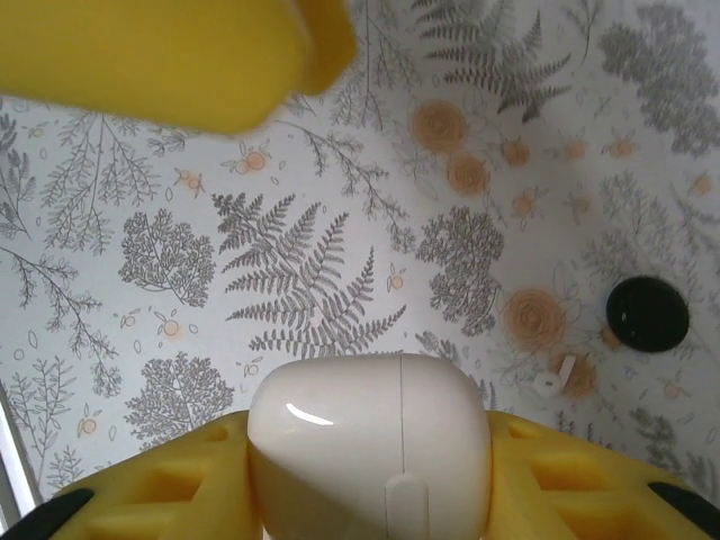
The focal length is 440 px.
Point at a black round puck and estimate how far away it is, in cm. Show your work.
Location: (647, 313)
Edges: (606, 314), (689, 314)
Apparent size = 689 - 606 = 83 px
Actual size ≈ 4.9 cm
Distance from the camera = focal length × actual size / apparent size = 440 × 4.9 / 83 = 26.0 cm
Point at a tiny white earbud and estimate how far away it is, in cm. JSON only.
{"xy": [557, 377], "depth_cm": 26.8}
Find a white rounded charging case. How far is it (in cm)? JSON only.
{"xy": [369, 450], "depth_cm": 7.1}
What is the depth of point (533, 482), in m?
0.06
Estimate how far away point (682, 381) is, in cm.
28.0
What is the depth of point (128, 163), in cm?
29.4
